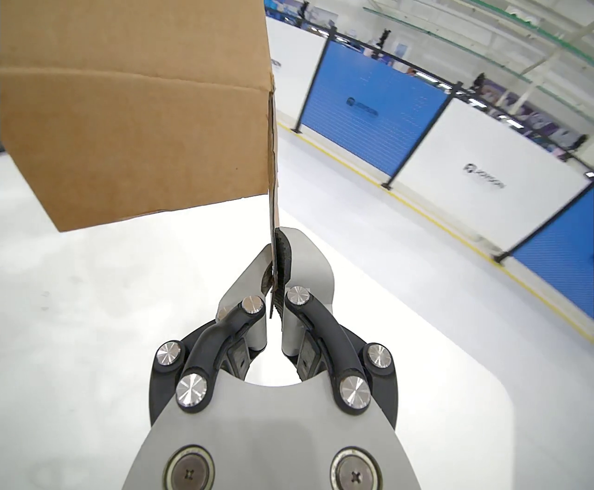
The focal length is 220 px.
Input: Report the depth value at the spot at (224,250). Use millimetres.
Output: 388
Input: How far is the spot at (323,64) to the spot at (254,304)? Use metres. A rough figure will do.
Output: 3.14
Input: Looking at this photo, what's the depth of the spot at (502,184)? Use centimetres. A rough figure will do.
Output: 199
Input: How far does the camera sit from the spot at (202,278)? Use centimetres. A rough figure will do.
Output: 34
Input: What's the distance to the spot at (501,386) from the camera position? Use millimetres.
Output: 357
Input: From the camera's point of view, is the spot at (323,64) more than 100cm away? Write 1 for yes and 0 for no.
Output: 1
